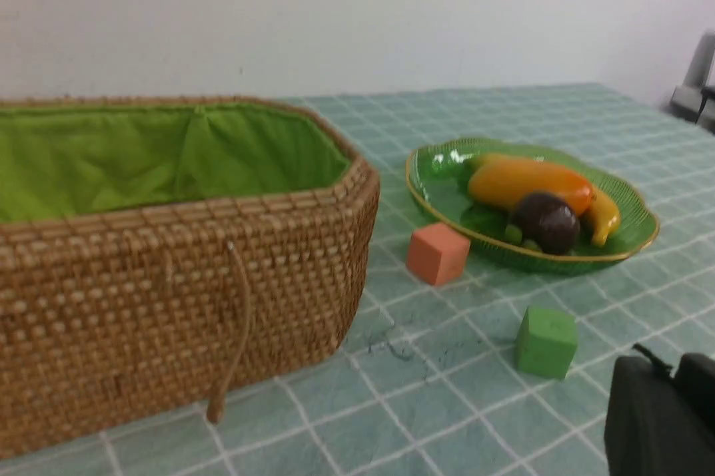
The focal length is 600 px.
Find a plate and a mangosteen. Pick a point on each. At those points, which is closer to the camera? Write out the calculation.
Plate: at (436, 172), depth ≈ 61.6 cm
Mangosteen: at (543, 228), depth ≈ 50.8 cm
Depths: 50.8 < 61.6
Answer: mangosteen
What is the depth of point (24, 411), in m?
0.281
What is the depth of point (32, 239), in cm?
24.9
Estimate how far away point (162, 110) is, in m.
0.399
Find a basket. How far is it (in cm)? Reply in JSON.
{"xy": [176, 300], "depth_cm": 29.7}
